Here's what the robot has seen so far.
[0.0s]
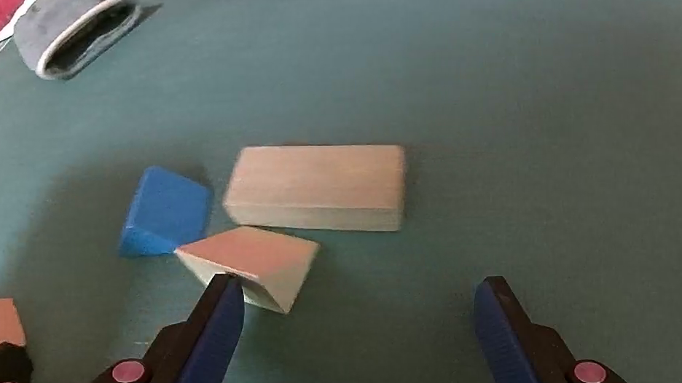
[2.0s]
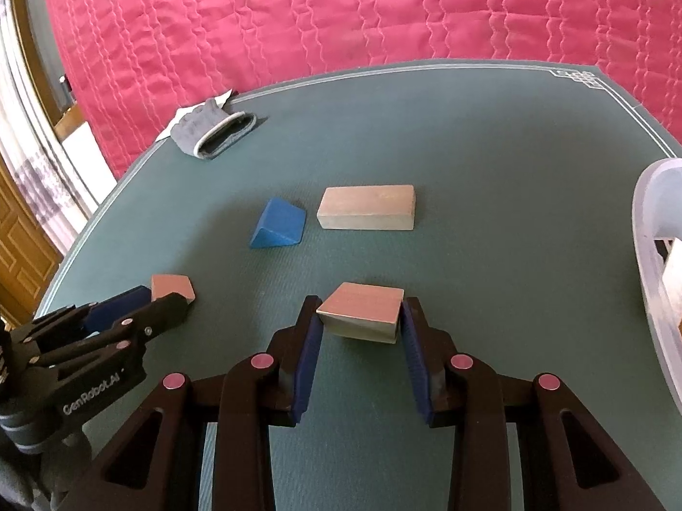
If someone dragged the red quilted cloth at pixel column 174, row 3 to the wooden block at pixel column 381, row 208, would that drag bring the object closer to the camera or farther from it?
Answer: Closer
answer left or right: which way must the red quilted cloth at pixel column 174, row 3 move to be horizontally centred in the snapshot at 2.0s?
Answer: Right
